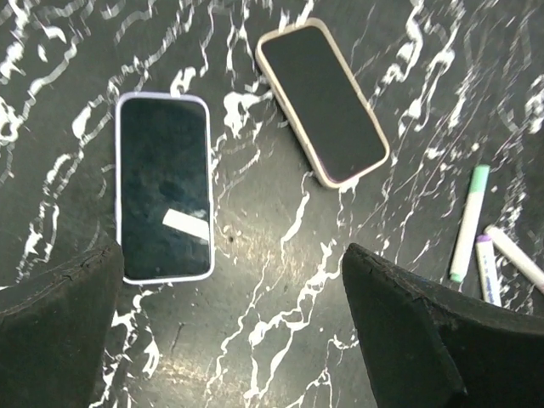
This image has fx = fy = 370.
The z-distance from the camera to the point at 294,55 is 33.7 centimetres.
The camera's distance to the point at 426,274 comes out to 36.8 centimetres.
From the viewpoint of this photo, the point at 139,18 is 30.7 centimetres away.
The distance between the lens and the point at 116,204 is 27.0 centimetres.
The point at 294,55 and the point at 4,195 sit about 26.7 centimetres from each other.
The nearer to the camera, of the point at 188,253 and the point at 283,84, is the point at 188,253.
